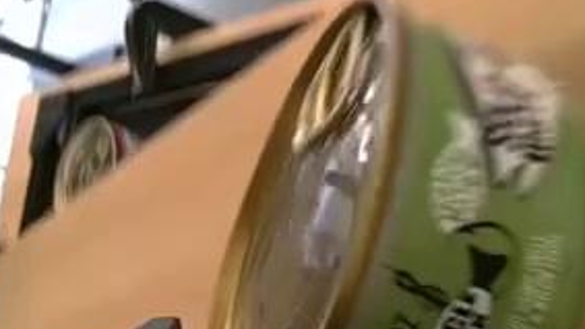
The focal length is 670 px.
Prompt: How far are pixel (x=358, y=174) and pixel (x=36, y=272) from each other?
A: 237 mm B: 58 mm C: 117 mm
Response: A

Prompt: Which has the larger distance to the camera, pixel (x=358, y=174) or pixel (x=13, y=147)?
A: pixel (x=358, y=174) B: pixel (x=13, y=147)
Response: B

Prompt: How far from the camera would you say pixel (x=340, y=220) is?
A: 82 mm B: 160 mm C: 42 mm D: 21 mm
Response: A

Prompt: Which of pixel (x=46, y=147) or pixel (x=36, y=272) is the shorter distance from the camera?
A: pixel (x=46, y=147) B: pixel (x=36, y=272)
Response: B

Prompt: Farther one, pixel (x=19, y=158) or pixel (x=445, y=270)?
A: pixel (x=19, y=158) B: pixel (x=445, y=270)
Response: A

